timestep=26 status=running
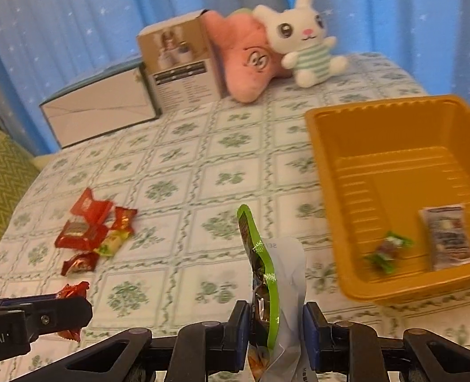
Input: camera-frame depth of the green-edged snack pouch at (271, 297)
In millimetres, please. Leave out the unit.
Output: 126
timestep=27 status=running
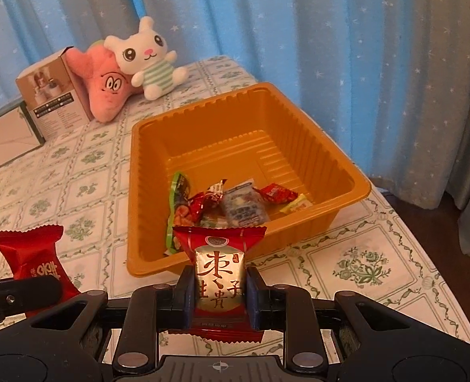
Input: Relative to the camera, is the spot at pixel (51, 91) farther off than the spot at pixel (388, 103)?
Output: nope
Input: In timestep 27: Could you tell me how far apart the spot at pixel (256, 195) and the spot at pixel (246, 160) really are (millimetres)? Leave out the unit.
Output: 98
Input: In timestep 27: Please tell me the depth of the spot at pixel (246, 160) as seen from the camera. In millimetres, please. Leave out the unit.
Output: 411
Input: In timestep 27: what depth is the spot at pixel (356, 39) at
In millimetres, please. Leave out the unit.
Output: 800
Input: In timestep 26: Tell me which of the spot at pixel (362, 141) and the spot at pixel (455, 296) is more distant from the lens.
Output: spot at pixel (362, 141)
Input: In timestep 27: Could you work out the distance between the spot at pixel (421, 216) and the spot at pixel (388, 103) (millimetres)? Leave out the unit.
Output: 541
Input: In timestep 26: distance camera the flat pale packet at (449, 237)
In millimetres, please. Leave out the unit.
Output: 250
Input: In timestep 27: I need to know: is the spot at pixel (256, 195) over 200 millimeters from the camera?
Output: yep
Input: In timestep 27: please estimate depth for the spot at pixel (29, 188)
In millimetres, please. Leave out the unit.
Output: 492
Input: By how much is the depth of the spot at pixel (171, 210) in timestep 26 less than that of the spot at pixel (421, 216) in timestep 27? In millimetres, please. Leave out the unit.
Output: 730
